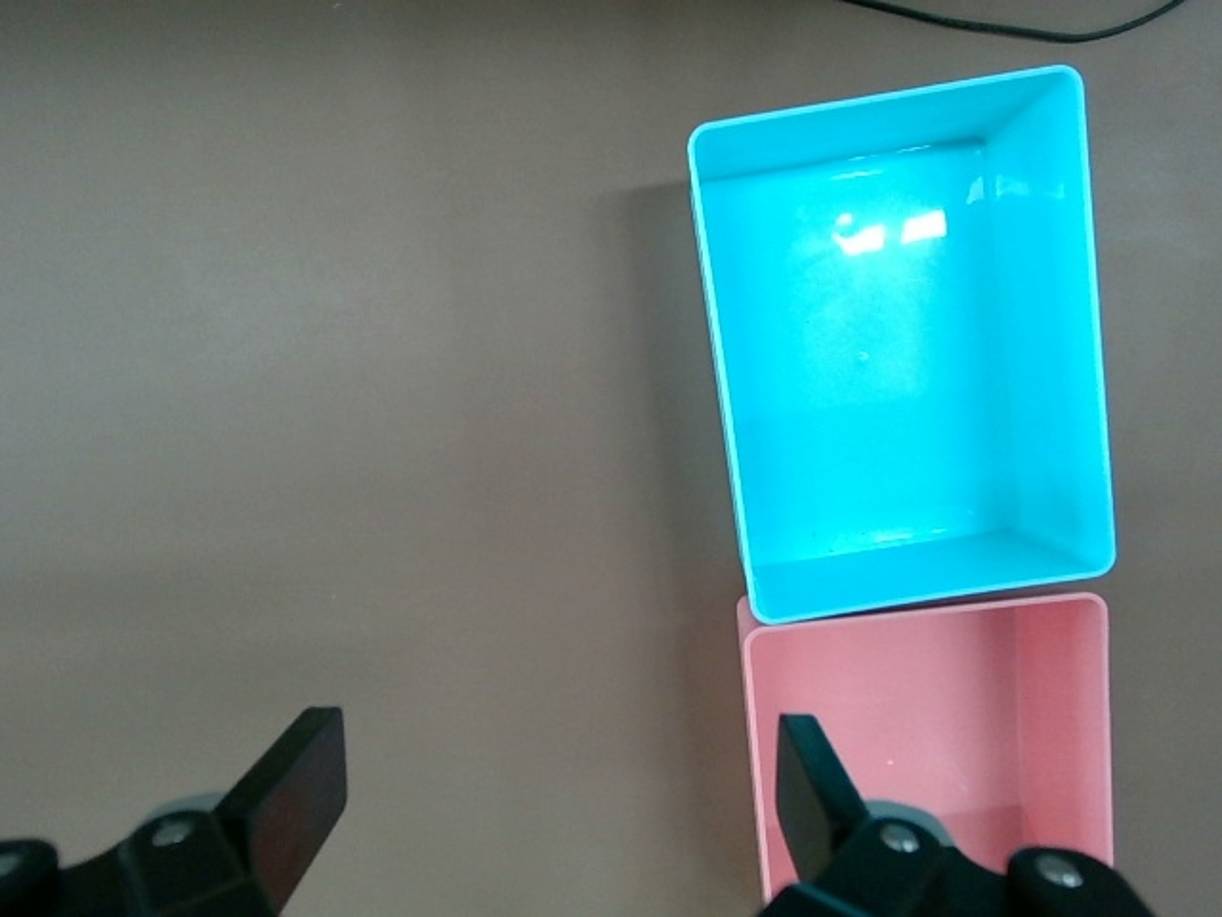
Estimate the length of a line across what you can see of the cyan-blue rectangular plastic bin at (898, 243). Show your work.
Physical size ~ 32.3 cm
Opposite edges: (881, 96), (949, 594)
Apparent size = sqrt((949 - 881)**2 + (594 - 96)**2) = 503 px
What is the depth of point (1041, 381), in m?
0.521
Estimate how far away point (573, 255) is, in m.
0.560
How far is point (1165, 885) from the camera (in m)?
0.606
